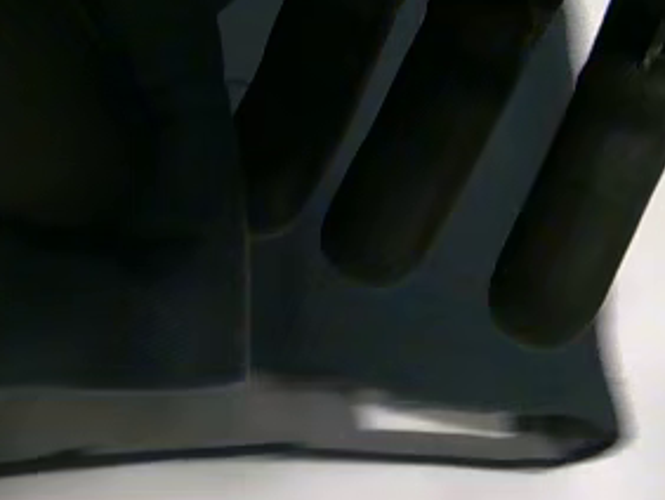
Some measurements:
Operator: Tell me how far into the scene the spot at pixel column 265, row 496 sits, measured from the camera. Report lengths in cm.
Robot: 25.8 cm
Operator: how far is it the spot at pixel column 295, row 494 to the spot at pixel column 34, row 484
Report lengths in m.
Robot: 0.082 m
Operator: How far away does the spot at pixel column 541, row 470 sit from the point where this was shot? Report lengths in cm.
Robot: 34.4 cm
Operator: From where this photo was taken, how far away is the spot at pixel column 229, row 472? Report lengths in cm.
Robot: 25.1 cm
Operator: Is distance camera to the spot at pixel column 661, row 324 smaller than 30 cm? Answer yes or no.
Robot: no
